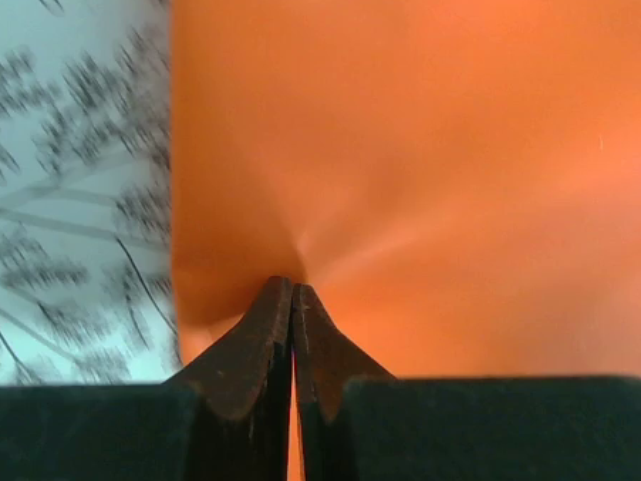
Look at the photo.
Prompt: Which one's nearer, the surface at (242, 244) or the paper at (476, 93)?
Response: Pretty sure it's the surface at (242, 244).

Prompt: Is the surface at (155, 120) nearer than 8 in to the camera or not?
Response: yes

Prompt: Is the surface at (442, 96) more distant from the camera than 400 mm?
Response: no

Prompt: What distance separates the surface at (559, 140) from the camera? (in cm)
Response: About 19 cm.

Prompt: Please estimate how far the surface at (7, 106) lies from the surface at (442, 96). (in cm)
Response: approx 11 cm

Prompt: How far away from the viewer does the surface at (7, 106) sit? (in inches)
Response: Roughly 4 in.

